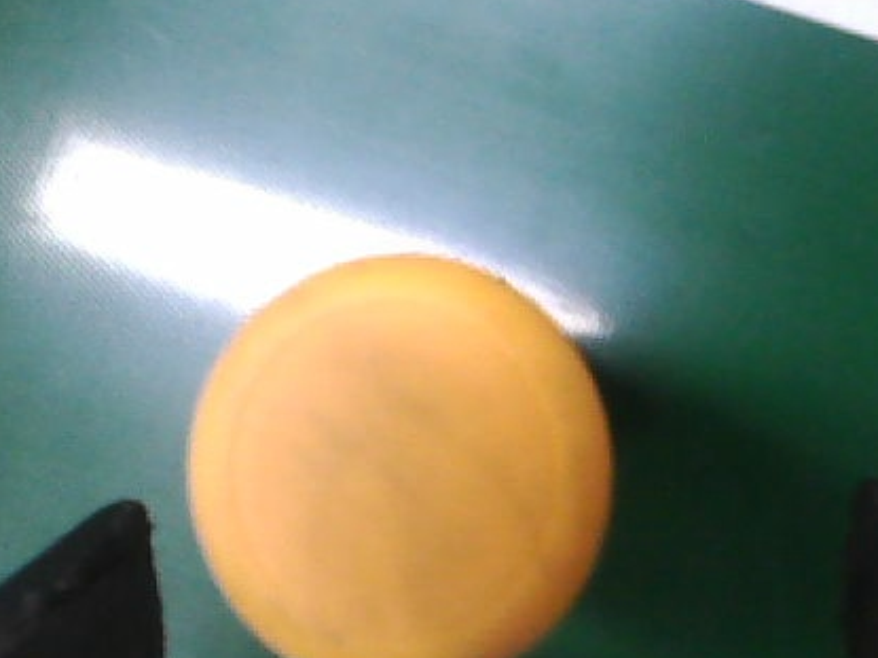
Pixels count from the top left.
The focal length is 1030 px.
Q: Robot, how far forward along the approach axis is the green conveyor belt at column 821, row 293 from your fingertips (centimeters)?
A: 5.1 centimetres.
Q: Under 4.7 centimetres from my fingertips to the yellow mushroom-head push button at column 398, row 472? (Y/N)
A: Y.
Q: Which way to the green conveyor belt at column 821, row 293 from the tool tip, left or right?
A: Right.
